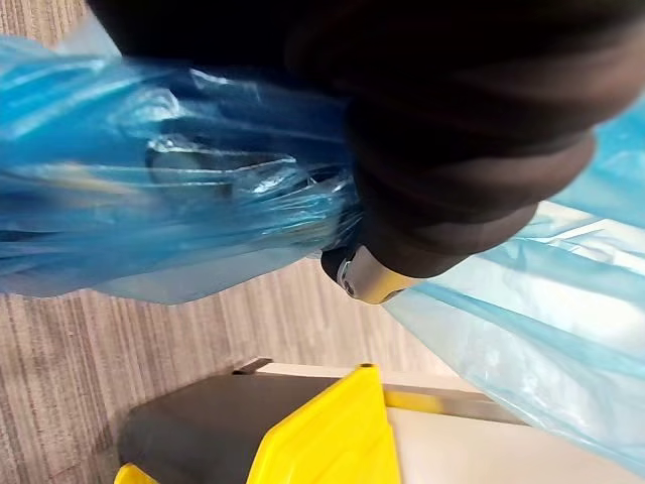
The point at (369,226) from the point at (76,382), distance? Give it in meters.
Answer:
0.669m.
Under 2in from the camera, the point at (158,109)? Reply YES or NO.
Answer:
NO.
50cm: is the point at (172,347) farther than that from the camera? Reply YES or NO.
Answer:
YES.
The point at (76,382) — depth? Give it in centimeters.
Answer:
52.2cm.
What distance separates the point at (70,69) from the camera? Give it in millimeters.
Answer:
83mm.
